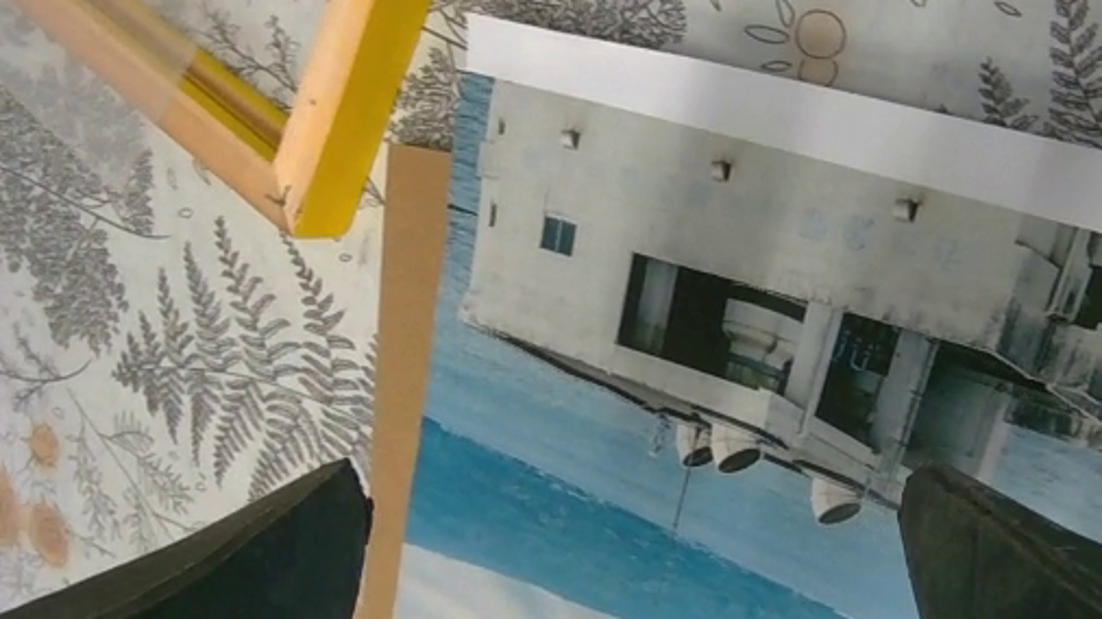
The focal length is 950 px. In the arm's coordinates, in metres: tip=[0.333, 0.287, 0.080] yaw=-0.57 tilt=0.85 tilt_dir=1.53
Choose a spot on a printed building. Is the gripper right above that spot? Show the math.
Printed building: at (841, 314)
Going straight down, the gripper lands at: (791, 404)
Gap right in the picture ~ 0.011 m
Gap up in the picture ~ 0.020 m
Picture right, in the arm's axes = (cos(yaw), sin(yaw)) = (cos(-0.57), sin(-0.57)) = (0.842, -0.540)
Picture up, in the arm's axes = (-sin(yaw), cos(yaw)) = (0.540, 0.842)
Move = gap right * picture right + gap up * picture up = 0.011 * (0.842, -0.540) + 0.020 * (0.540, 0.842) = (0.020, 0.011) m
New position = tip + move = (0.333, 0.287) + (0.020, 0.011) = (0.353, 0.298) m
Distance to move = sqrt(0.020**2 + 0.011**2) = 0.023 m
Lined up (within 0.02 m)? 0.023 >= 0.02, so no
